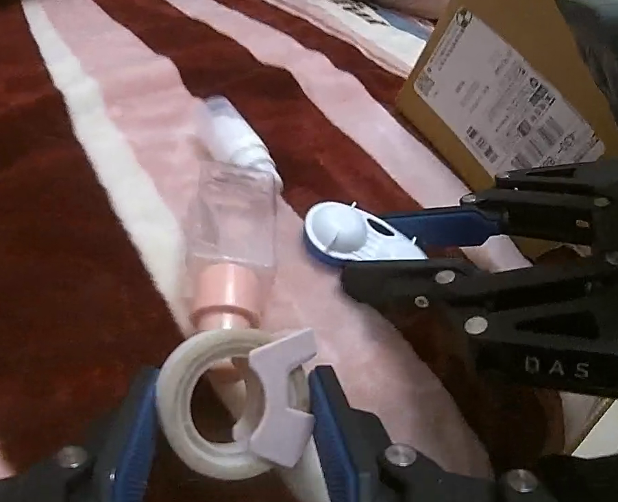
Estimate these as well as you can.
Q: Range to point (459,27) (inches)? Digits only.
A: 9.2
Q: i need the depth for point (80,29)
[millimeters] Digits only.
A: 286
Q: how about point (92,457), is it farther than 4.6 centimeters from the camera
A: Yes
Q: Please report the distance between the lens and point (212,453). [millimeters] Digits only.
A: 101
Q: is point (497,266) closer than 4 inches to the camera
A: No
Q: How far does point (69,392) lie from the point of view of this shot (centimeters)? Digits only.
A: 11.0
